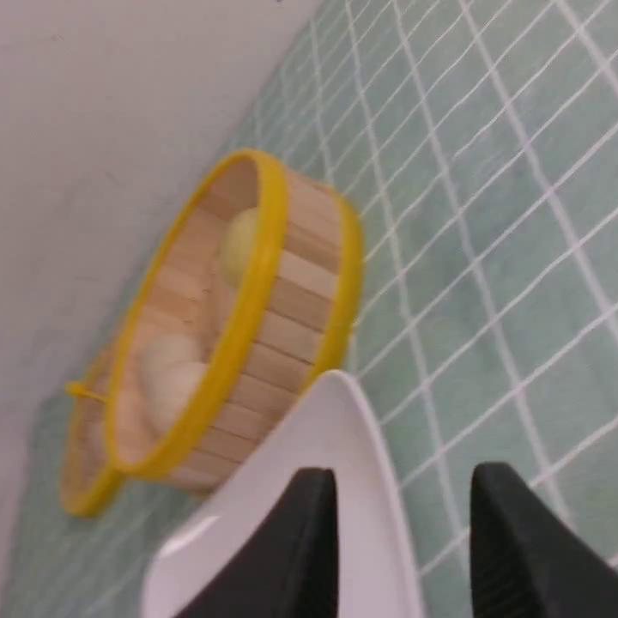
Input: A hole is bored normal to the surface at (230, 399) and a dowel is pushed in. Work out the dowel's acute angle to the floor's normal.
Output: 88 deg
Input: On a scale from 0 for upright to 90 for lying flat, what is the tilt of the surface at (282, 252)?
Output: 2 deg
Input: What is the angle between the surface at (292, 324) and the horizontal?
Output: 86 deg
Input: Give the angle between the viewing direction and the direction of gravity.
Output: 67 deg
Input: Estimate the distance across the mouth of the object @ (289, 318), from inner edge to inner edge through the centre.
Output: 7.9 inches
